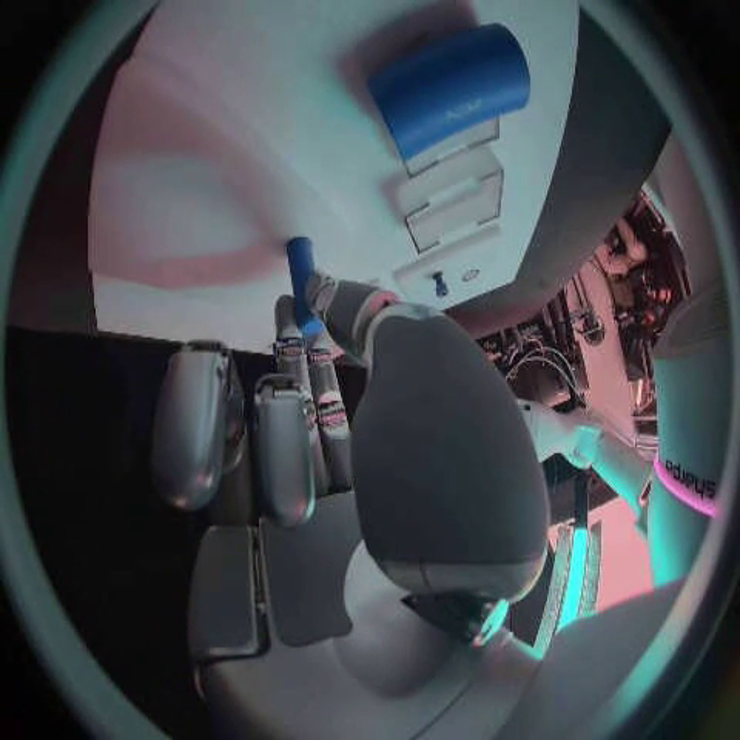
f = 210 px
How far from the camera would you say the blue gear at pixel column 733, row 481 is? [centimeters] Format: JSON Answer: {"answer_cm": null}
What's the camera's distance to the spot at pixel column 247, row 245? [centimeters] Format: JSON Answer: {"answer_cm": 11.4}
